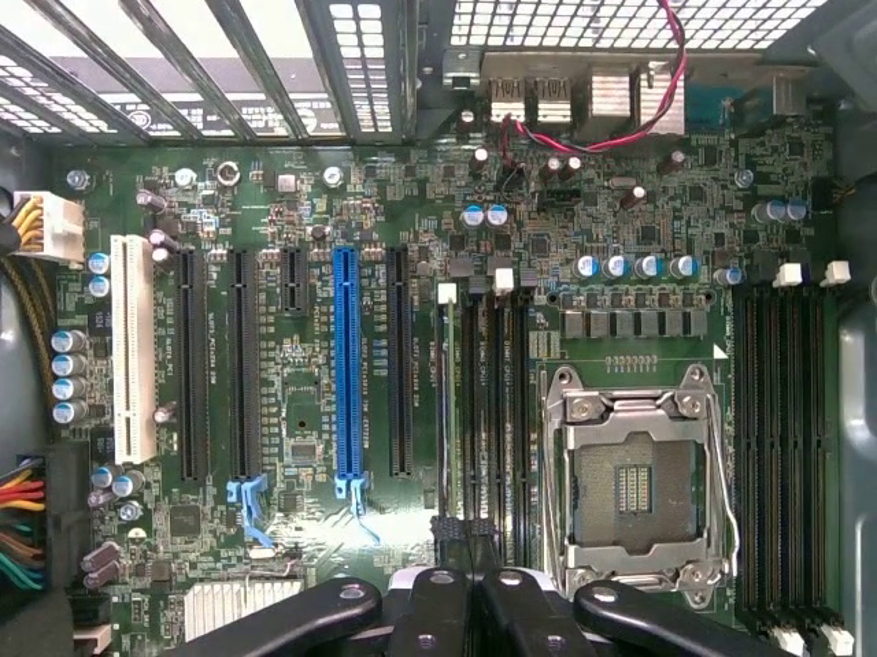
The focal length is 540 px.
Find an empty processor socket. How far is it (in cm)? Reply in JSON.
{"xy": [637, 479], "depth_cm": 22.3}
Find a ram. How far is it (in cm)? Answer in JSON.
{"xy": [444, 412], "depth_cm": 22.0}
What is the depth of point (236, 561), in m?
0.22
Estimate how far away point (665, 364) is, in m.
0.23
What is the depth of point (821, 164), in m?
0.23
